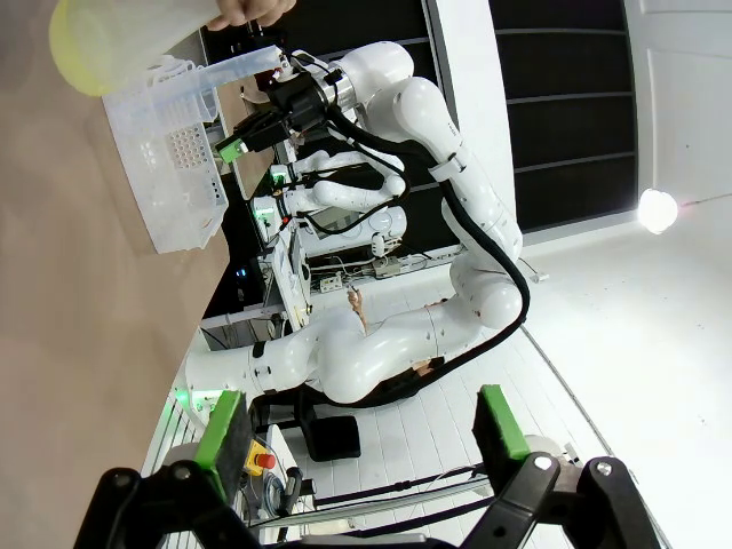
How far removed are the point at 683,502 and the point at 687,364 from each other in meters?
1.37

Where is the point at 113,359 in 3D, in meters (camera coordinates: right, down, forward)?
(-0.274, 0.085, 0.392)

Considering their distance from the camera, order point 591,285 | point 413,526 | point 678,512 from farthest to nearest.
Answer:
point 591,285 > point 678,512 > point 413,526

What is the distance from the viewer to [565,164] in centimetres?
470.7

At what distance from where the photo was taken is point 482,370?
3.36m

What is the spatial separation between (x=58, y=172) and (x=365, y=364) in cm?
59.8

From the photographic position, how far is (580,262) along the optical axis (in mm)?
4420

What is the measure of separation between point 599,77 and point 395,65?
5156mm

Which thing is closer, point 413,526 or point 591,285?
point 413,526

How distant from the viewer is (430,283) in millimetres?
4789

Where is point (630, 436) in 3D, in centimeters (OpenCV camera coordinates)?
(187.6, 108.6, 234.9)

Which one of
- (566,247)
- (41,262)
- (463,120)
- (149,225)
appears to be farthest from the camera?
(566,247)

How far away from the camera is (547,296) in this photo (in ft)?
13.10

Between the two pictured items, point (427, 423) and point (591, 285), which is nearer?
point (427, 423)

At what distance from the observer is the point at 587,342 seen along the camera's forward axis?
3286 mm

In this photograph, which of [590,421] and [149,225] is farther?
[590,421]

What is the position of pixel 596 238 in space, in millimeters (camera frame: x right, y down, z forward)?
(3021, -563, 4790)

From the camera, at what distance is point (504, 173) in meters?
4.64

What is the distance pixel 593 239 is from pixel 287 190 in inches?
171.84

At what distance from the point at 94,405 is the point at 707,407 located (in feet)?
11.68

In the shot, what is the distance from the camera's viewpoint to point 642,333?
3172 millimetres

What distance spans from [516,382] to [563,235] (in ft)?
9.06

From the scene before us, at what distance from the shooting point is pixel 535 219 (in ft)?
16.46
